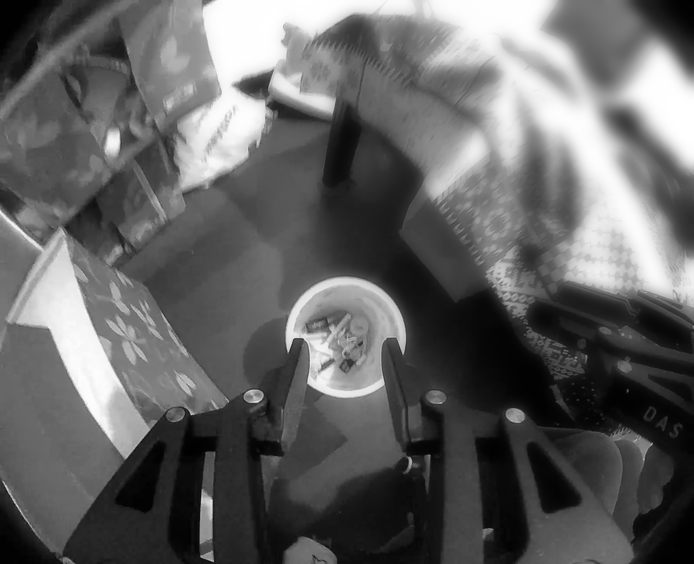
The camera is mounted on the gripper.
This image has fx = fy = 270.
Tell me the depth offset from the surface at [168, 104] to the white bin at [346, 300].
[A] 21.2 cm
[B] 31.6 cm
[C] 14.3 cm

A

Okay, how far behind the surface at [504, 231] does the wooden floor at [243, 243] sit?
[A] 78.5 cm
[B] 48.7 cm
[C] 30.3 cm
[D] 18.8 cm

C

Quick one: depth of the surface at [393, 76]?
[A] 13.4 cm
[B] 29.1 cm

B

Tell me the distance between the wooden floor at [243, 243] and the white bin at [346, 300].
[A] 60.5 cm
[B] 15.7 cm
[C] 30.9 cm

C

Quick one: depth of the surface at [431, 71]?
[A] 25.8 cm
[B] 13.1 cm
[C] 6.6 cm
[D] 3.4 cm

A

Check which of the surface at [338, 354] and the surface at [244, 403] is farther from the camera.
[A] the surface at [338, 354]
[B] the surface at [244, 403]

A

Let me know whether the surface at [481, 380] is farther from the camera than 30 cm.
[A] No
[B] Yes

B

